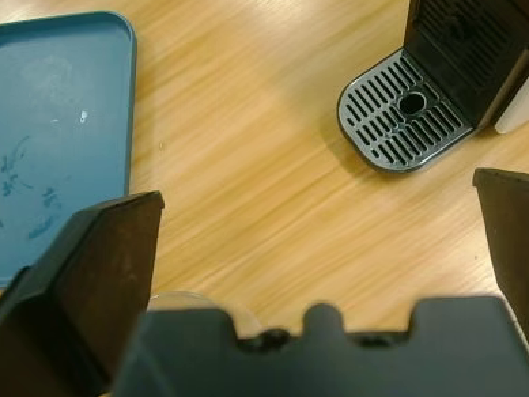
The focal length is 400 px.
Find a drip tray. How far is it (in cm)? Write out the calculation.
Location: (397, 118)
Edge pixels: (363, 74), (432, 158)
Apparent span = sqrt((432 - 363)^2 + (158 - 74)^2) = 109 px
Real span ≈ 8.3 cm
Distance = focal length * real span / apparent span = 400 * 8.3 / 109 = 30.5 cm
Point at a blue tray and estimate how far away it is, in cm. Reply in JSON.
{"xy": [37, 123], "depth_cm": 34.6}
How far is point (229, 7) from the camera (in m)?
0.359
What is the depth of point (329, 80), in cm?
33.3
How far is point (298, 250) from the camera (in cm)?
30.2
